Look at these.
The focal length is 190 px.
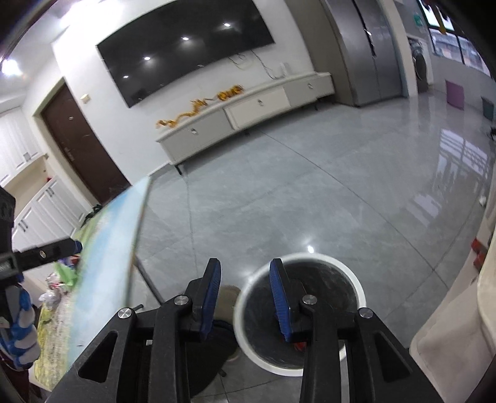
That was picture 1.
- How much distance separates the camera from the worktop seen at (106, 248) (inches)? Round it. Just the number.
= 14
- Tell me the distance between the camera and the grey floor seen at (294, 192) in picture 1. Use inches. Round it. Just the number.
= 37
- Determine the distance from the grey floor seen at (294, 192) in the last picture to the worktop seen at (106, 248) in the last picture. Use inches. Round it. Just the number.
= 34
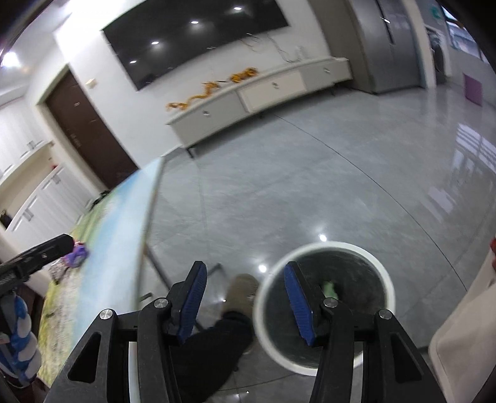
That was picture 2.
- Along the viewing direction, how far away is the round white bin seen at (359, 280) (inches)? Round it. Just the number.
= 13
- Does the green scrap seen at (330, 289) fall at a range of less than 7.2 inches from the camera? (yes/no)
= No
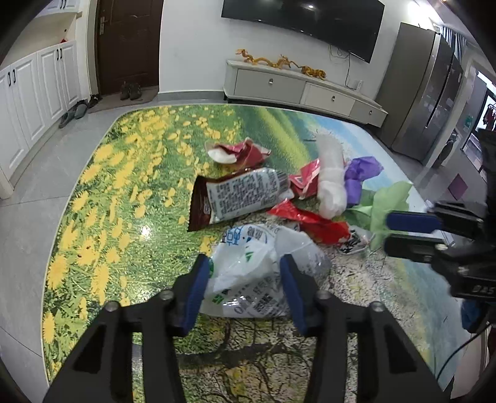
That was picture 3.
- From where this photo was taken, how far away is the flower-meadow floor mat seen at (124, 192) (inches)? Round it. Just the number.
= 7
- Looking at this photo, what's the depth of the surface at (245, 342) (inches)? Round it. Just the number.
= 4
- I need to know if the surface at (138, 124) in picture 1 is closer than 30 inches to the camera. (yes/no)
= No
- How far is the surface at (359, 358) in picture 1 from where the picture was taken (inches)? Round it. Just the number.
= 2
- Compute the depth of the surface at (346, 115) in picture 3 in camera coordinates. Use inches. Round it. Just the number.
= 62
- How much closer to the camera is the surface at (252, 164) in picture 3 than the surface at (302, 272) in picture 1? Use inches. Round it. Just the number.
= 8
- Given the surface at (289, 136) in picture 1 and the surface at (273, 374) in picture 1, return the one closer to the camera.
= surface at (273, 374) in picture 1
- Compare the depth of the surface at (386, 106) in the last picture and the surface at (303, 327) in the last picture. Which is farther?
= surface at (386, 106) in the last picture
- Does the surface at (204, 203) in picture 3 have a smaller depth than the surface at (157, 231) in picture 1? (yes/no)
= Yes
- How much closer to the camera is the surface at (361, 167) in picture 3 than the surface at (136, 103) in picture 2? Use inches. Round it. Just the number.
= 50
